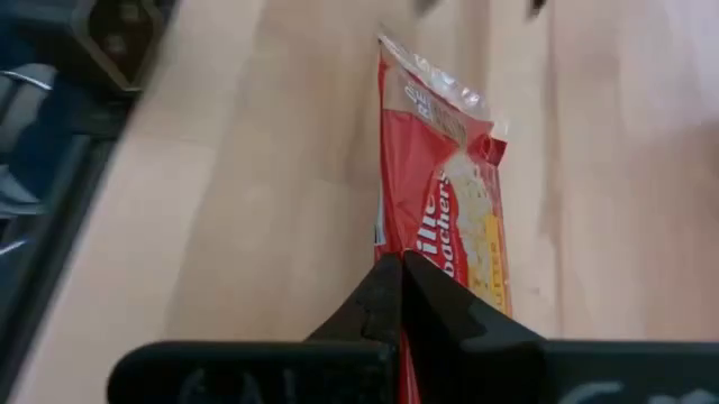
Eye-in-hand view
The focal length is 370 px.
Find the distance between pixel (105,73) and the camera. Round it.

About 15 cm.

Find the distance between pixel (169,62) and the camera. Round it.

About 19 cm.

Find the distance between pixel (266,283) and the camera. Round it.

About 16 cm.

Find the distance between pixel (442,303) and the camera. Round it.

About 7 cm.

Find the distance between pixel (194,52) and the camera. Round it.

About 19 cm.

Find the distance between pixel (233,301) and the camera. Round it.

About 16 cm.

